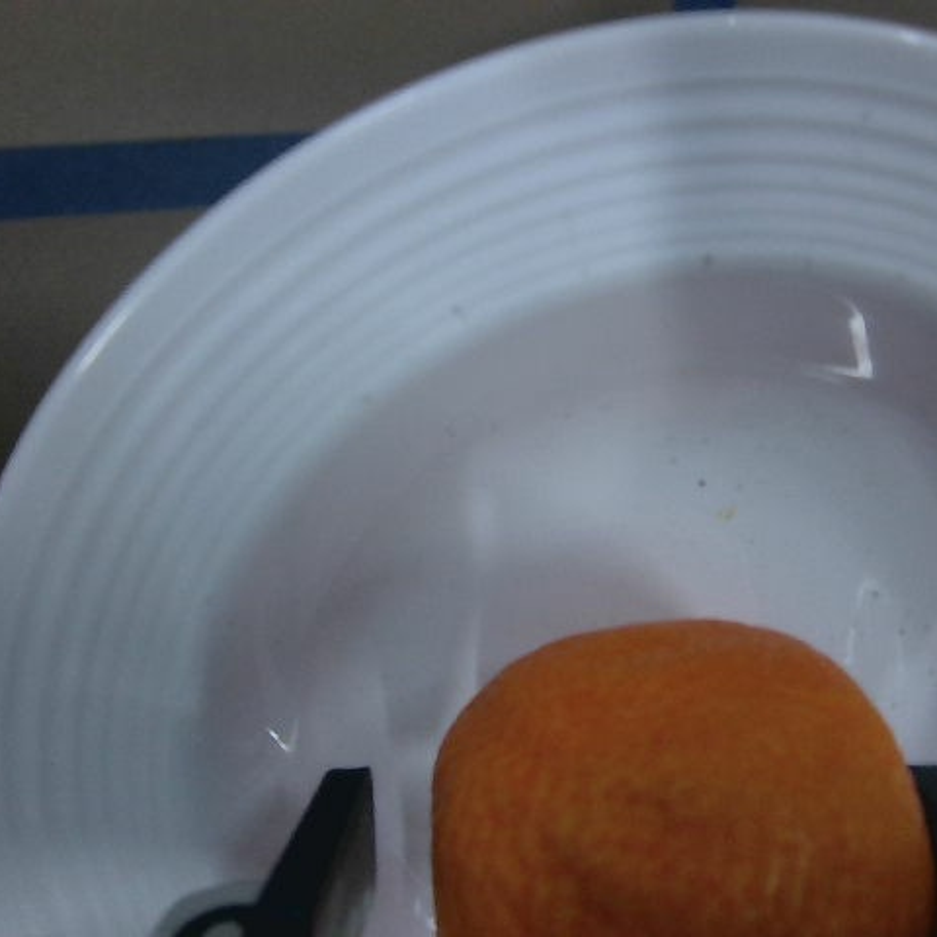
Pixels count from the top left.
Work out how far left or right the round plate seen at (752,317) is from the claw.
16 millimeters to the right

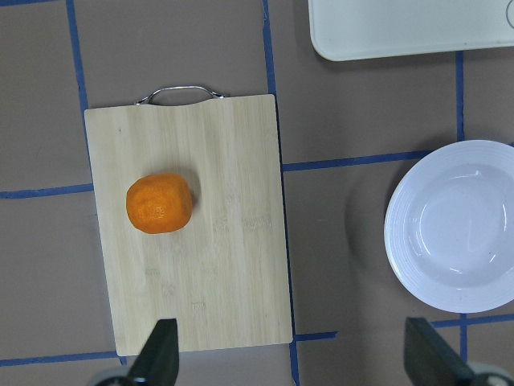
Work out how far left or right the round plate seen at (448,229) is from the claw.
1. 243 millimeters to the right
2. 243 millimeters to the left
1

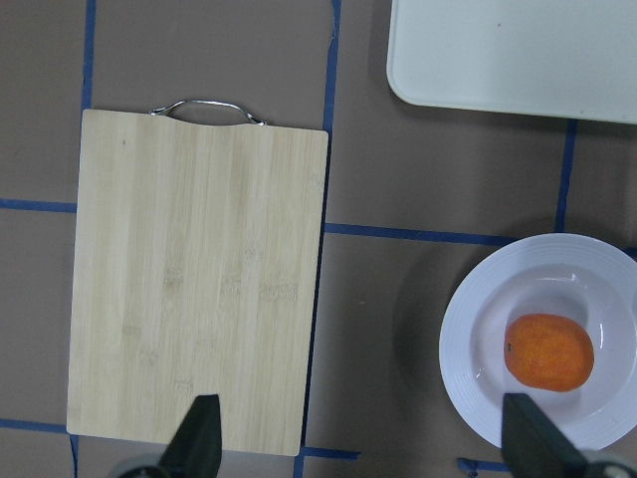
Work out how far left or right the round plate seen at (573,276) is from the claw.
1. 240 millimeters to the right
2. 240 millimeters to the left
1

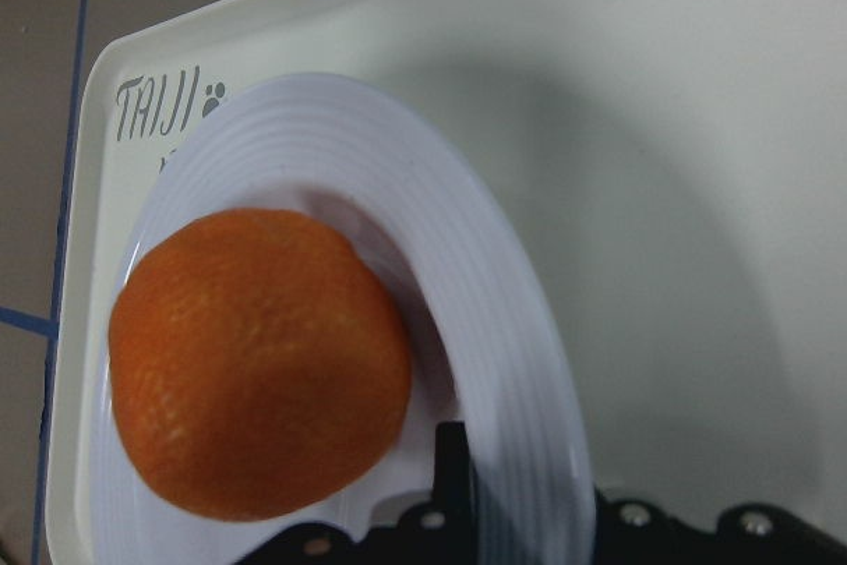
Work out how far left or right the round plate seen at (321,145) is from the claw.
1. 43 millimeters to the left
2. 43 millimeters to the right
1

